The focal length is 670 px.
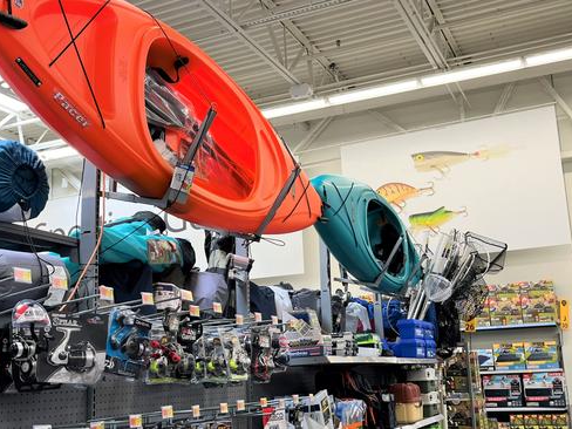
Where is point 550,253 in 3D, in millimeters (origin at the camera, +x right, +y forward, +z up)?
(3406, 8648, -506)

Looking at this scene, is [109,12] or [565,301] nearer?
[109,12]

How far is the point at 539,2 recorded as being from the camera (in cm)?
778

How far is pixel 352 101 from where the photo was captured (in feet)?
29.7

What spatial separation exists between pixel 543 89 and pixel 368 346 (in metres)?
6.61

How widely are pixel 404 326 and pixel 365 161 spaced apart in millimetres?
5413

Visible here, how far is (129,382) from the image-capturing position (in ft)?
7.46

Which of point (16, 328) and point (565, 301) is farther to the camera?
point (565, 301)

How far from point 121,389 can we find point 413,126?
8307 millimetres

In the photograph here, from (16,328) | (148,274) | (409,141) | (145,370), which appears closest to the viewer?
(16,328)

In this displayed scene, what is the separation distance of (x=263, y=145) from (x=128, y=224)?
64 cm

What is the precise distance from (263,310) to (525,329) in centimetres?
560

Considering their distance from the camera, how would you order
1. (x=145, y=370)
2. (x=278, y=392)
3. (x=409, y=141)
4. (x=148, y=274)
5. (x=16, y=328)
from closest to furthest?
(x=16, y=328) < (x=145, y=370) < (x=148, y=274) < (x=278, y=392) < (x=409, y=141)

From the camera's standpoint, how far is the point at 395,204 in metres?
9.40

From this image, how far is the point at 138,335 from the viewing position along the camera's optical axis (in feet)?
6.62

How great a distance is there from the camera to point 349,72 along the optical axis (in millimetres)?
9485

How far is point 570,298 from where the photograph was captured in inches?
333

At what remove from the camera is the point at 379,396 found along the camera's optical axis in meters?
3.92

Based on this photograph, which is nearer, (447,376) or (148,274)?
(148,274)

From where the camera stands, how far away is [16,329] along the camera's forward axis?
5.52ft

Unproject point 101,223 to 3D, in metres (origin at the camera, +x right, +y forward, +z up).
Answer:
(-0.63, 2.26, -0.03)

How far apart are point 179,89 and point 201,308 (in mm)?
959

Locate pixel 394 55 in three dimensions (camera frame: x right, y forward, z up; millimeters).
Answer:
(1466, 9060, 2149)
